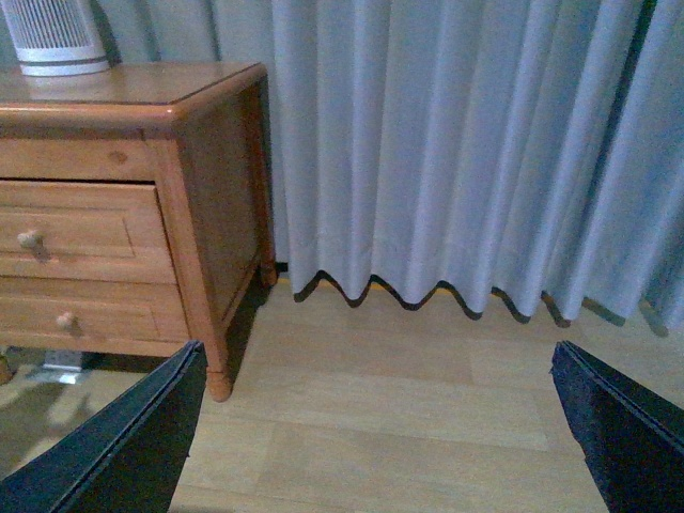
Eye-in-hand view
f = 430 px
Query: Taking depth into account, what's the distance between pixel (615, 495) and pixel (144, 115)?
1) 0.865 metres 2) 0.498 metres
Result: 2
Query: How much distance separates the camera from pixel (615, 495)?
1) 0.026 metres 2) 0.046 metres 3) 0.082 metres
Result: 3
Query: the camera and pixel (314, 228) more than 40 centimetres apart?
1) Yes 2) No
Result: 1
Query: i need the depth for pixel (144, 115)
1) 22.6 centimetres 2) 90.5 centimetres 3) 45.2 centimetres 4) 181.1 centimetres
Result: 3
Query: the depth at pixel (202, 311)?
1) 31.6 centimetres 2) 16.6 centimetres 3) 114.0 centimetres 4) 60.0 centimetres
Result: 4
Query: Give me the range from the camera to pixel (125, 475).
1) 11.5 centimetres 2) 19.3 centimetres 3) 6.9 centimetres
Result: 3
